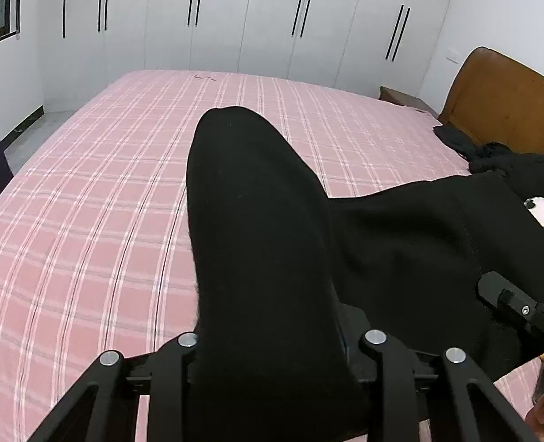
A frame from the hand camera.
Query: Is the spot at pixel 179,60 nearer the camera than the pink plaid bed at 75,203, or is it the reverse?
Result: The pink plaid bed at 75,203.
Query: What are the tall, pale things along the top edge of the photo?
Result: They look like white cabinet or wardrobe doors.
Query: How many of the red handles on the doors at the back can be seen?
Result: The handles on the doors at the back are black, not red.
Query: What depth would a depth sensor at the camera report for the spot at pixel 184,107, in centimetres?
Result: 86.2 cm.
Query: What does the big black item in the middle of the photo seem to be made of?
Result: Soft fabric
